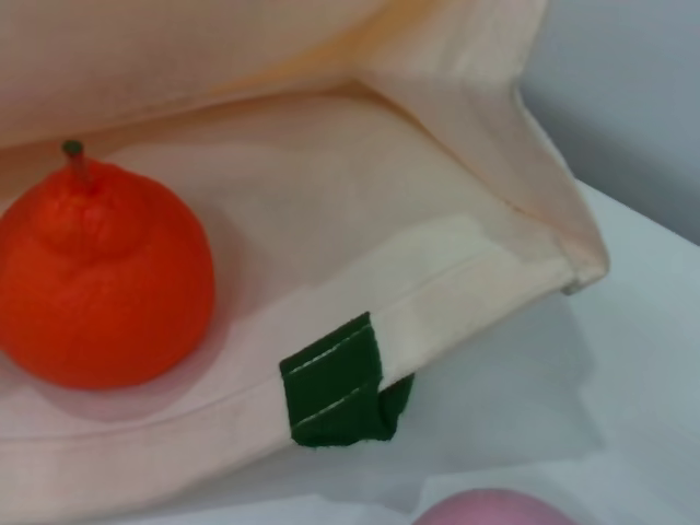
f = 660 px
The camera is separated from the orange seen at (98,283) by 242 mm.
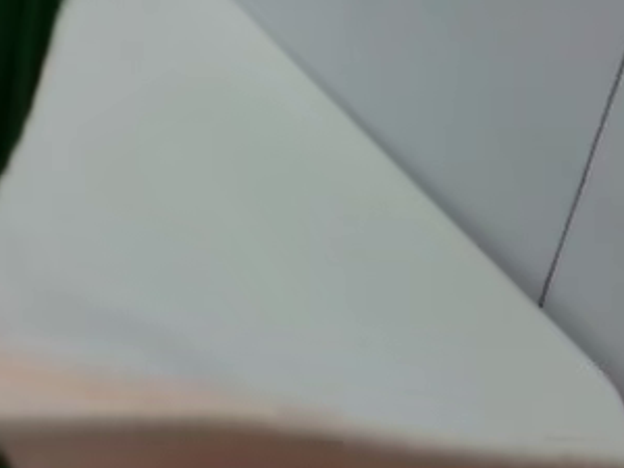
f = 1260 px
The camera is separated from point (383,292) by 526 mm.
